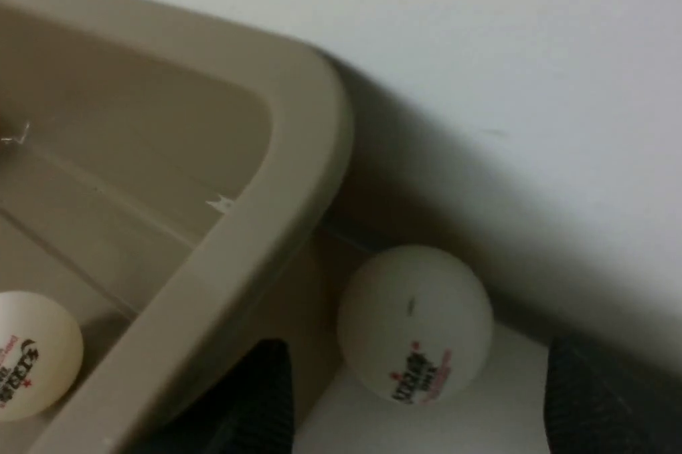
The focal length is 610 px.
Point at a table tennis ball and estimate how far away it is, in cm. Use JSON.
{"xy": [19, 331], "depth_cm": 17.8}
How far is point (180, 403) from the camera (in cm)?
8.2
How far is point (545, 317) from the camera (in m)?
0.16
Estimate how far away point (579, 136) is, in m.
0.10
